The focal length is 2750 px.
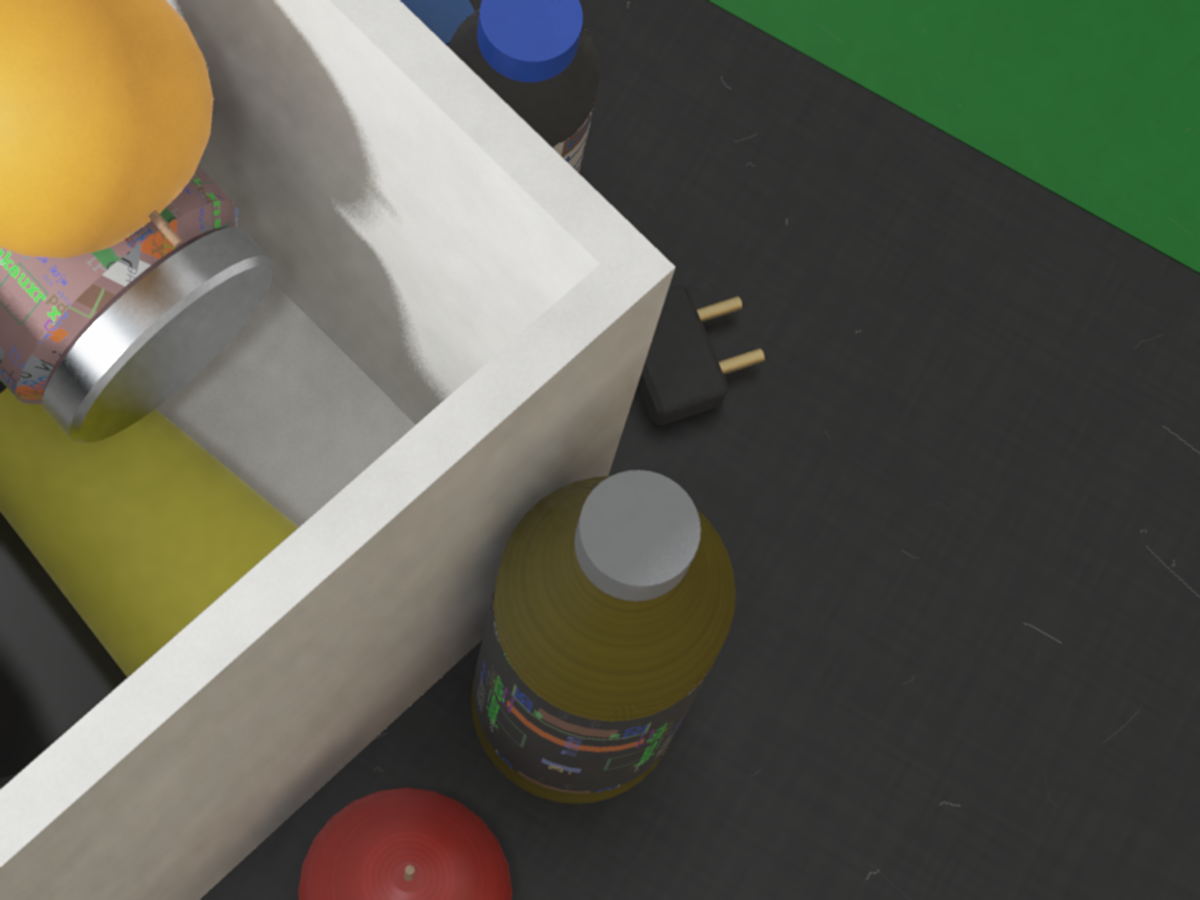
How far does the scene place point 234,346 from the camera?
0.865 metres

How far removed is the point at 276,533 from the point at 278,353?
0.334ft

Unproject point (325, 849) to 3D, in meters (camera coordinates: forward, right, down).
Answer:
(0.773, -0.077, 0.112)

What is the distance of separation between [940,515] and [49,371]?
0.960ft

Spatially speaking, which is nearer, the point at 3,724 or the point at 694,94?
the point at 3,724

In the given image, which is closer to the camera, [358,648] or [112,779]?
[112,779]

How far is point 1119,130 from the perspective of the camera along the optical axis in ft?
6.369

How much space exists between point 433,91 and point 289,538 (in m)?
0.118

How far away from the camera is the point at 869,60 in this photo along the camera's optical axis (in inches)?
76.37

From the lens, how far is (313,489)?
852 millimetres

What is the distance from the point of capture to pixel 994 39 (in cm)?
195.6

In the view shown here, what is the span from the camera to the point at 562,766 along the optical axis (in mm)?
787

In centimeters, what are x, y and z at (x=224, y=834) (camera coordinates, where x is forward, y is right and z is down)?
(76.1, -10.4, 10.7)

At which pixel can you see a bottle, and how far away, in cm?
(599, 635), 69.9 cm

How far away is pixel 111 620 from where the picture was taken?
0.775 metres

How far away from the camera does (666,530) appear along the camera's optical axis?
67.7 cm

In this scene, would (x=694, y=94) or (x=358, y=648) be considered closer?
(x=358, y=648)

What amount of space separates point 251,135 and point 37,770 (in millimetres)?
249
